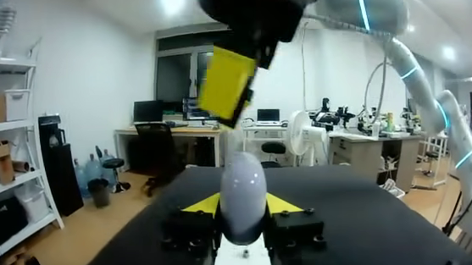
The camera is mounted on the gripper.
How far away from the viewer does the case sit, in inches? About 3.4 inches
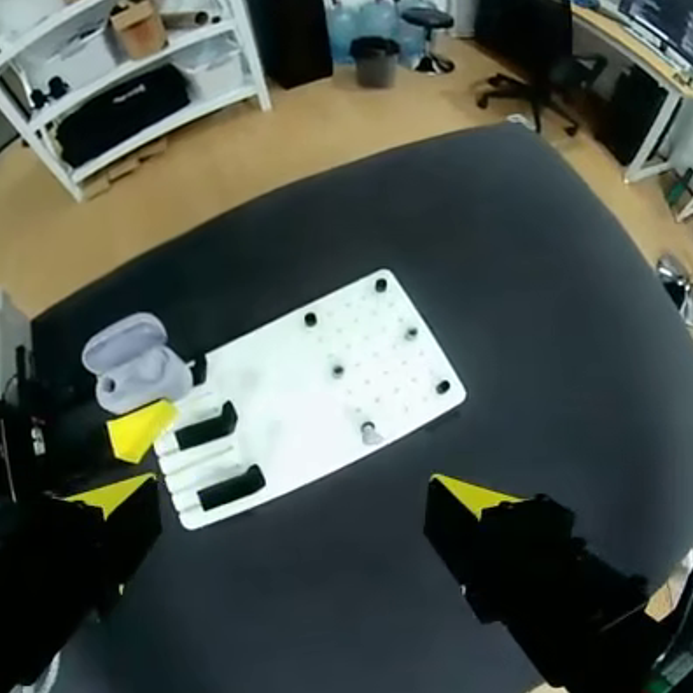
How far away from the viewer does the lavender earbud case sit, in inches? About 7.0 inches
